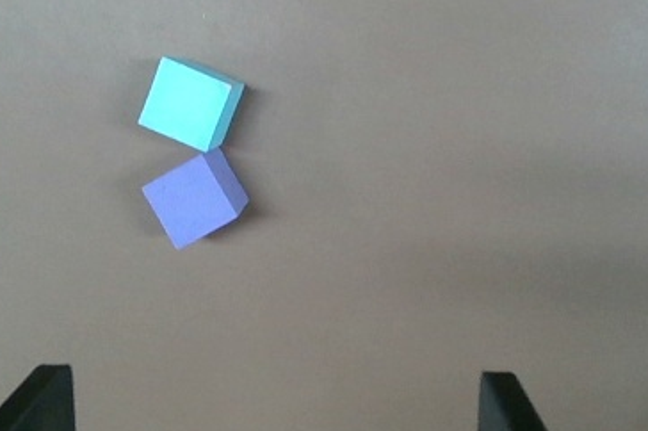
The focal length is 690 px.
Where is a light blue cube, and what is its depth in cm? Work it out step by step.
Location: (191, 104)
Opposite edges: (176, 139), (204, 68)
Apparent span = √((204 - 176)² + (139 - 68)²) = 76 px
Actual span ≈ 6.2 cm
Distance from the camera = focal length × actual span / apparent span = 690 × 6.2 / 76 = 56.3 cm
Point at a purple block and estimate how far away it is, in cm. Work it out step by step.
Location: (198, 196)
Opposite edges: (159, 220), (234, 176)
Apparent span = √((234 - 159)² + (220 - 176)²) = 87 px
Actual span ≈ 7.3 cm
Distance from the camera = focal length × actual span / apparent span = 690 × 7.3 / 87 = 57.9 cm
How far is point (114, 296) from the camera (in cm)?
64.2
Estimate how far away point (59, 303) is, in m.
0.646
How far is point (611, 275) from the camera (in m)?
0.613
